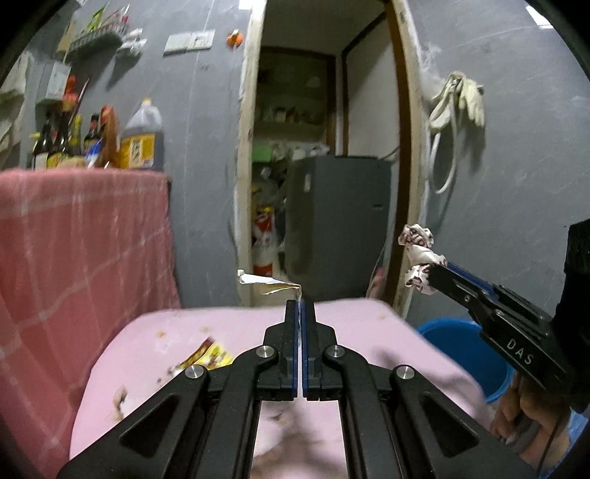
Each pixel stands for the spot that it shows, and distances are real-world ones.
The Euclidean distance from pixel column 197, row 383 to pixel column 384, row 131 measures 1549 millimeters.
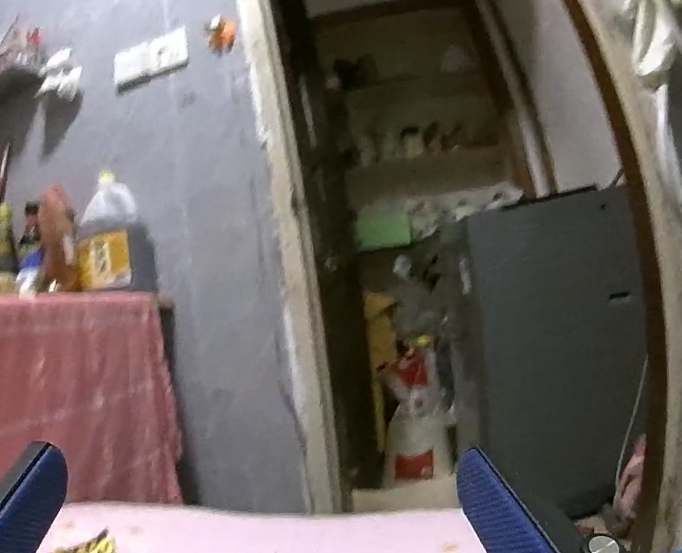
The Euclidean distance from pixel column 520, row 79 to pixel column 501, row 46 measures 201 millimeters.
